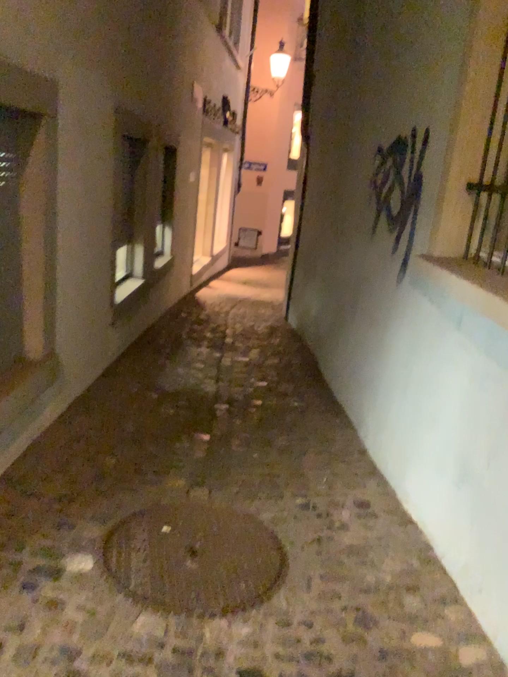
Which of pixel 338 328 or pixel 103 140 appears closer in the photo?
pixel 103 140

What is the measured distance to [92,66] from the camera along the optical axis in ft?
10.1

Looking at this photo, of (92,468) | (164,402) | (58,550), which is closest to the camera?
(58,550)

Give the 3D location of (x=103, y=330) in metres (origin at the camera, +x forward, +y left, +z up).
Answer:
(3.98, 1.06, 0.00)

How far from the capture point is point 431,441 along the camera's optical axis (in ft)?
7.72

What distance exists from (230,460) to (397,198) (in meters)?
1.68

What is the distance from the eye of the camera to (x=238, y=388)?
4094mm

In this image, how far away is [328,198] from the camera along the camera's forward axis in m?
4.90

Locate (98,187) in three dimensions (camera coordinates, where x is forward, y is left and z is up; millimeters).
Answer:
(3451, 950, 878)

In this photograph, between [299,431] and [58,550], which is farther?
[299,431]

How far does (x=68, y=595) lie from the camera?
1.83 m

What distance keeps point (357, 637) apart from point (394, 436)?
116 centimetres

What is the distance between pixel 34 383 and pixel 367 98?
2.91 metres

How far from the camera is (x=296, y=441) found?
3270 millimetres

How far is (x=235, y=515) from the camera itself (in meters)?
2.46

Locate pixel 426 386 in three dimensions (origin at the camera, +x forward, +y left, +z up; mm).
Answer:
(2477, -760, -242)

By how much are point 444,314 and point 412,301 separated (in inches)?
15.0

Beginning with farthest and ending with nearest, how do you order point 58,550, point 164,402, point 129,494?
point 164,402, point 129,494, point 58,550

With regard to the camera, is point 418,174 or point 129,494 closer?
point 129,494

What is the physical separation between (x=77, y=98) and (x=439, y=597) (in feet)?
9.15

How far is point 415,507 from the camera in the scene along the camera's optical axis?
7.99 ft

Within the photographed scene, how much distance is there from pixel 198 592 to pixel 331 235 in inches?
134

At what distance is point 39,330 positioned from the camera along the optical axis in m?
2.84
